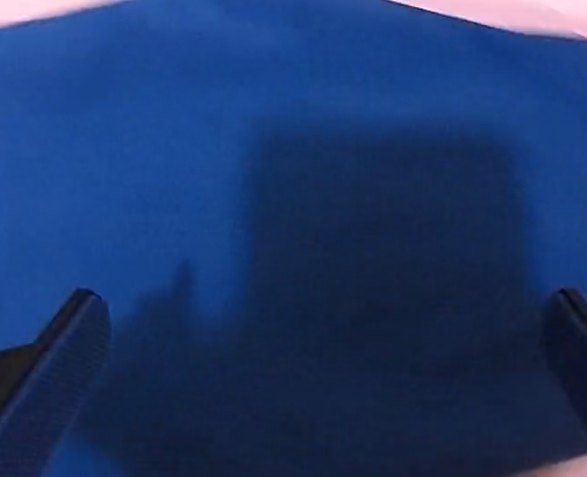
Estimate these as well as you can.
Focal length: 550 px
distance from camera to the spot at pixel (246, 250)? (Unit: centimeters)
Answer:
16.9
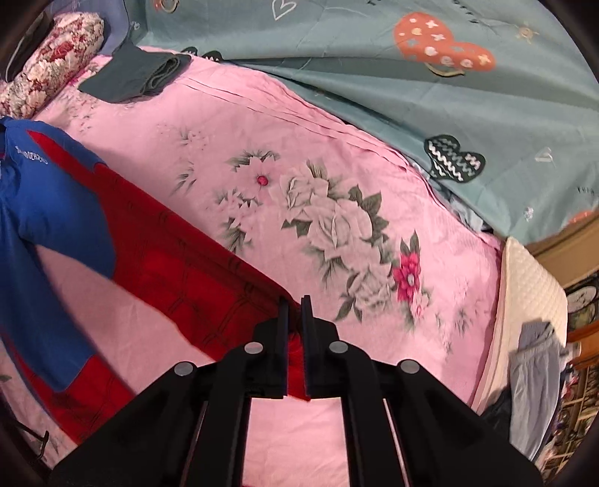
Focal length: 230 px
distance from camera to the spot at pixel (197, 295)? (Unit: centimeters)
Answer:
17.1
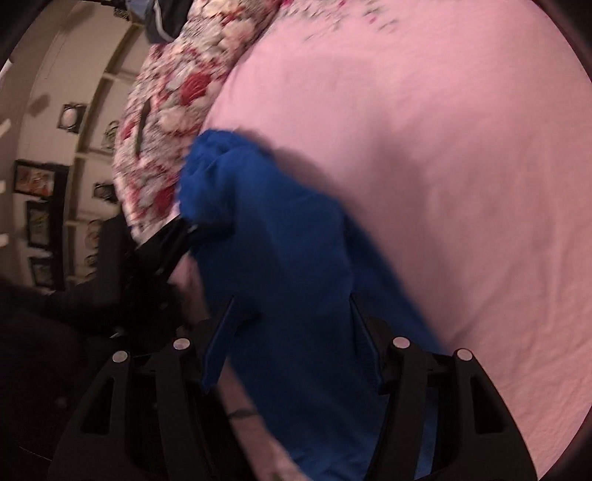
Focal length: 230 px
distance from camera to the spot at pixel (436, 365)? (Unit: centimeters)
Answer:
6.5
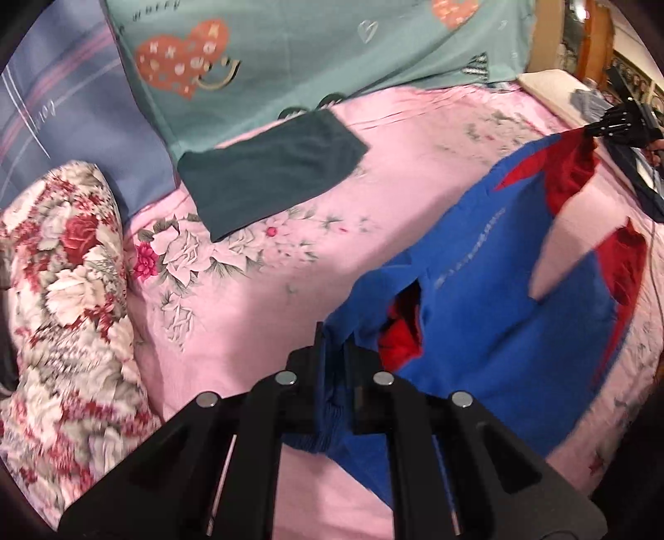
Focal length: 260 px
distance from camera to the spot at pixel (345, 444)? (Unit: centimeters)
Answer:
14.6
